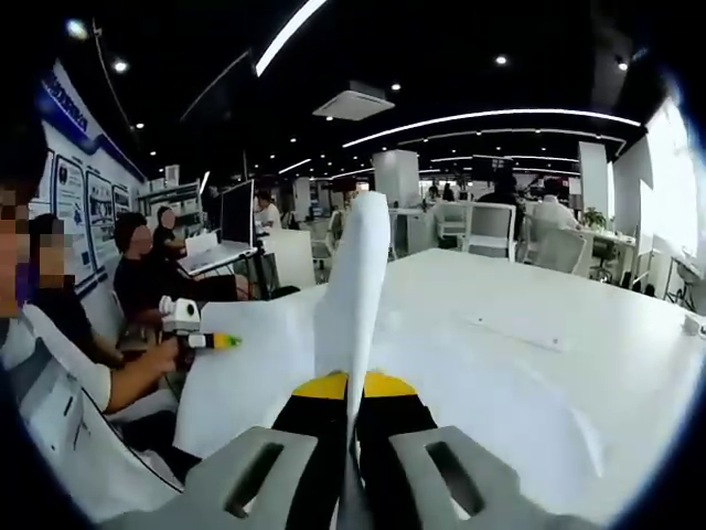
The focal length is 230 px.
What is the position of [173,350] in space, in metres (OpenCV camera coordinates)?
(-0.357, 0.163, 0.337)

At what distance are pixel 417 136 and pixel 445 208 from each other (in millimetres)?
2991

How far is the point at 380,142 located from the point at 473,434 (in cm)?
644.4

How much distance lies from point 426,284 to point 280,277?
5.470ft

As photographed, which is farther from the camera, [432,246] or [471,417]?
[432,246]

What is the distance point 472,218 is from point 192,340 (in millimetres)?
2111

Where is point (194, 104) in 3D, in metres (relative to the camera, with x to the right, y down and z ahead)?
(-0.684, -0.707, 0.631)

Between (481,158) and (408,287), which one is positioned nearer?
(408,287)

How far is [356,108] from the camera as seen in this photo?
113.37 inches

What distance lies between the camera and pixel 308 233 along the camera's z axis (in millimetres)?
2226

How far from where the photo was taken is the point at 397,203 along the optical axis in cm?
646.2

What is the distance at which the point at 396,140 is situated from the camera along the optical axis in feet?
17.856

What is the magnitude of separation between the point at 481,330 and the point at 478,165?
8.851ft

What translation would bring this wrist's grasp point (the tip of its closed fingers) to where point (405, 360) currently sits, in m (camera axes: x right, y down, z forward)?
(0.082, 0.110, 0.260)

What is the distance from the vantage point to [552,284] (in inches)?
23.46

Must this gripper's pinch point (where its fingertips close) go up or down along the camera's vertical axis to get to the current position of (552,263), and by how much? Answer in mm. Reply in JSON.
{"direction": "up", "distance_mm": 81}

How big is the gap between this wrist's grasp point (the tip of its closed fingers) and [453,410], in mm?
236

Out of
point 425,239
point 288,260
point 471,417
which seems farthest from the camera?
point 425,239

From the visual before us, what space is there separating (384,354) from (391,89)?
355.8 centimetres

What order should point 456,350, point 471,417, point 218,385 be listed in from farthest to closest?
point 456,350
point 218,385
point 471,417

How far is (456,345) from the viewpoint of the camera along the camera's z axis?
1.344 ft

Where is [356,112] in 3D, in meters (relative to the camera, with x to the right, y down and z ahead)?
(0.053, -2.419, 3.013)

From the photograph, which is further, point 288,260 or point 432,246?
point 432,246

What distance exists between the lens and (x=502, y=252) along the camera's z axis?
163.1 centimetres

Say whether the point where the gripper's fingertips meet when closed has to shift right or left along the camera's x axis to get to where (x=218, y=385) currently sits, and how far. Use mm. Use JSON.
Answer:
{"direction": "left", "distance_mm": 251}

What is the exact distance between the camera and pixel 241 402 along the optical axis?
29.4 cm

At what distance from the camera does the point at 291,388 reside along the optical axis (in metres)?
0.335
